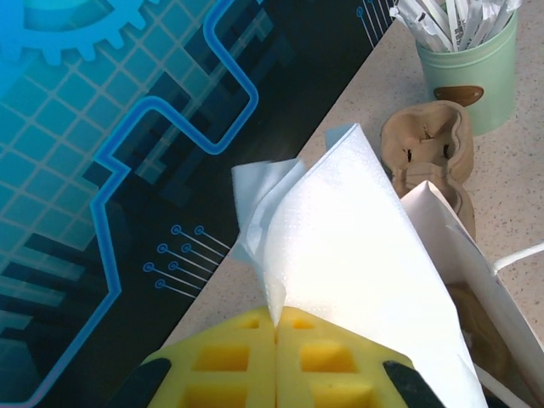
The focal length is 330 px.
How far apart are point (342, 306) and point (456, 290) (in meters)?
0.329

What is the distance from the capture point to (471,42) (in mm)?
363

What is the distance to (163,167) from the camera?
485mm

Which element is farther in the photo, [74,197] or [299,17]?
[299,17]

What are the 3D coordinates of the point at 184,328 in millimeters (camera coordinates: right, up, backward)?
(-157, -226, -595)

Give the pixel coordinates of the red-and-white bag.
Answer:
(459, 256)

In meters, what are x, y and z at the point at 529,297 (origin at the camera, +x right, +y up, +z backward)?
(0.284, -0.104, -0.361)

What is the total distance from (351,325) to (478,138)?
485mm

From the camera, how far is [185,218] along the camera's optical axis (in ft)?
1.776

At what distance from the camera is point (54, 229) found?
421 millimetres

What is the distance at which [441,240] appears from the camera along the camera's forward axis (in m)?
0.247

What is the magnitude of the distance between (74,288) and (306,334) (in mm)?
494

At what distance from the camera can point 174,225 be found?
532mm

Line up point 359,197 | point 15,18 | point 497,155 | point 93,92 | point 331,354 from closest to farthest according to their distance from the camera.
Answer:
point 331,354, point 359,197, point 15,18, point 93,92, point 497,155

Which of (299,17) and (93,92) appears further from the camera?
(299,17)

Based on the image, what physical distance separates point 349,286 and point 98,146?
0.415m

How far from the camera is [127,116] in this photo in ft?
1.405

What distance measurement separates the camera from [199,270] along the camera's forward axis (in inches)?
23.60

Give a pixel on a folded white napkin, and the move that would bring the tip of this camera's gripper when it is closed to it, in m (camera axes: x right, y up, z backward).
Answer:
(357,256), offset (0.025, 0.018, -0.007)
